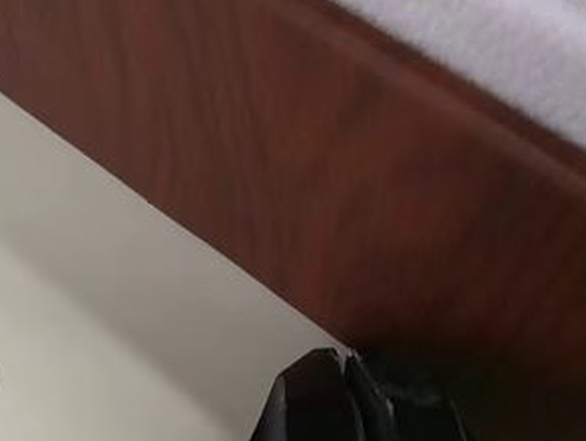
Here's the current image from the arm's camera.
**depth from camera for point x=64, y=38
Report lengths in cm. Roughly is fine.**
Approx. 9 centimeters.

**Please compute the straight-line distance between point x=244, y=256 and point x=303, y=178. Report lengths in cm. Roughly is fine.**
Approx. 3 centimeters.

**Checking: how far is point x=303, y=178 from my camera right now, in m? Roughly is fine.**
Approx. 0.08 meters.

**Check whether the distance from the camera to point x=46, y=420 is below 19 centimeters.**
Yes.

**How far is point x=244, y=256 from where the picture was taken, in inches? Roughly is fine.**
Approx. 4 inches.

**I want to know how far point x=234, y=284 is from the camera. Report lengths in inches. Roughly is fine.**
Approx. 4 inches.

